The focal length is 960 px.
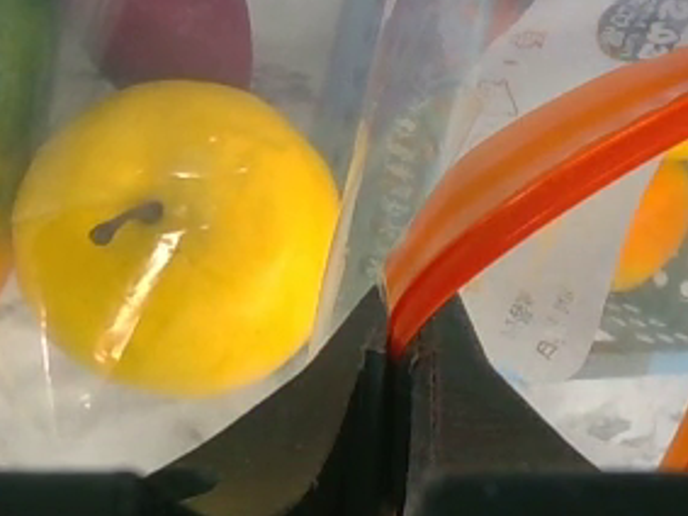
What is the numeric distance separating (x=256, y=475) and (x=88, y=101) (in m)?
0.22

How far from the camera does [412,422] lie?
0.300 ft

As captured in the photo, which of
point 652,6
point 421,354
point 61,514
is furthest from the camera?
point 652,6

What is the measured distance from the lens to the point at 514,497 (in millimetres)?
33

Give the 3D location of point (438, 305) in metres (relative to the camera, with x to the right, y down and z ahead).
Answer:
(0.012, 0.006, 0.124)

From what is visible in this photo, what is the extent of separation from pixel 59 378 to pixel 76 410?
1.5 cm

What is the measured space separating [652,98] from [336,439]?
75 mm

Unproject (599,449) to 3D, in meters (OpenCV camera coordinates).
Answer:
(0.147, 0.109, 0.542)

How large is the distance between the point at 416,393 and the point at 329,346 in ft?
0.06

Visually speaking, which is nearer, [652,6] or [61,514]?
[61,514]

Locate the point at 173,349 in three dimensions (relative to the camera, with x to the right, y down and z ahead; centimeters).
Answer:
(-4.3, 2.3, 25.5)

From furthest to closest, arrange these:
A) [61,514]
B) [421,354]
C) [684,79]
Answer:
[684,79]
[421,354]
[61,514]

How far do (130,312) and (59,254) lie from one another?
0.02m

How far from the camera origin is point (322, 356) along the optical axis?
4.39 inches

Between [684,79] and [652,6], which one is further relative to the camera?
[652,6]

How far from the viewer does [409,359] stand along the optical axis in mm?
110

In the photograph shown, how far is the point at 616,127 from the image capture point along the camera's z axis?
130mm

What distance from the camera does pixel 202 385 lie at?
0.865 feet

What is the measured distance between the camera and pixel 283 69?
0.34m

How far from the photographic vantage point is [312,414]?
3.67 inches

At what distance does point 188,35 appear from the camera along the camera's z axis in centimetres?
29.5
